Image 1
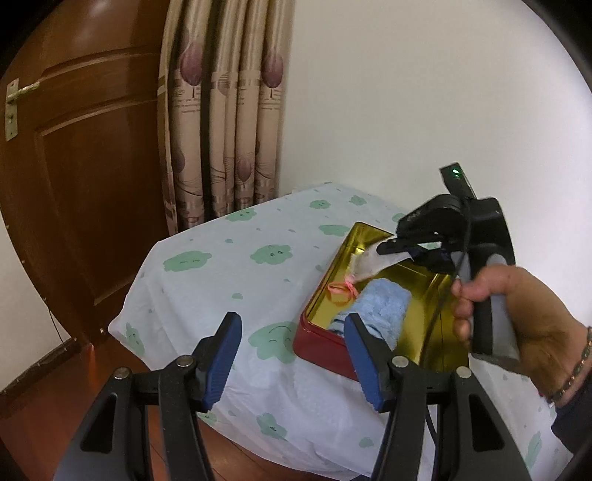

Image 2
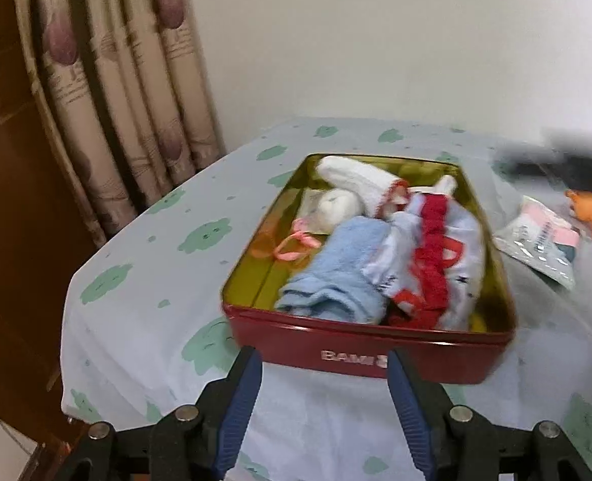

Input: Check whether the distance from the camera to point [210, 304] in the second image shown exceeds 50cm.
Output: No
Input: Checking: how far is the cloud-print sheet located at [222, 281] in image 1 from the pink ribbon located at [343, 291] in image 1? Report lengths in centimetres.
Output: 15.5cm
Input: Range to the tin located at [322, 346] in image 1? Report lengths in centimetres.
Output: 18.4cm
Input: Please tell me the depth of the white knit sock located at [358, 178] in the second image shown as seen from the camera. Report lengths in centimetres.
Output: 27.9cm
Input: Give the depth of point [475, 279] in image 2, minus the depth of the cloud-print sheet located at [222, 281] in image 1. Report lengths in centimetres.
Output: -8.1cm
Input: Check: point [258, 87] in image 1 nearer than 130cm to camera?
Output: Yes
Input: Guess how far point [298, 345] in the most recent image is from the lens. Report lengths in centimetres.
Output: 17.5cm
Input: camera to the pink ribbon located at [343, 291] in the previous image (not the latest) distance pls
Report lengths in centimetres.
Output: 28.9cm
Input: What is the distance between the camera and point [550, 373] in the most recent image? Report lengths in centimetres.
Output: 15.1cm
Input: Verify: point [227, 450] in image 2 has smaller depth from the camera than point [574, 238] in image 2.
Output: Yes
